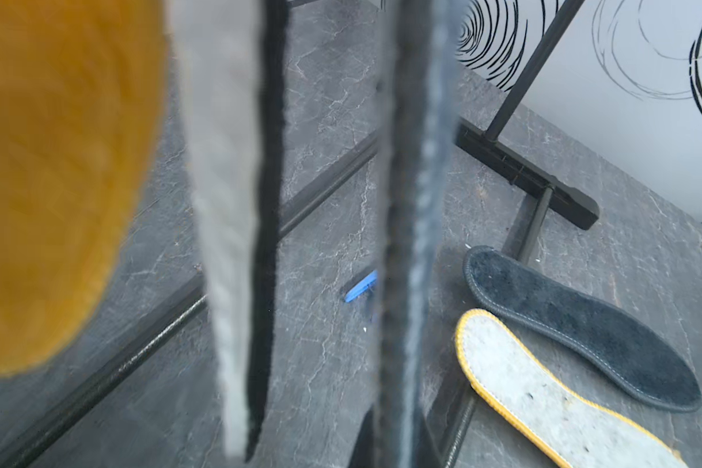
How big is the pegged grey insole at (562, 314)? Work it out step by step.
True size ≈ 25.8 cm
Endpoints: (466, 257), (701, 397)
Size in the image = √((701 − 466)² + (397 − 257)²) = 274 px
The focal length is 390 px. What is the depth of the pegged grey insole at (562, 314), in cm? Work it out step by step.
Depth = focal length × true size ÷ size in the image = 390 × 25.8 ÷ 274 = 36.7 cm
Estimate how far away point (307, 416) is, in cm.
24.8
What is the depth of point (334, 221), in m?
0.35
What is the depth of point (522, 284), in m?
0.34
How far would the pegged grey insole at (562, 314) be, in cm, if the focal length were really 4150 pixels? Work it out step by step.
Depth = focal length × true size ÷ size in the image = 4150 × 25.8 ÷ 274 = 390.8 cm
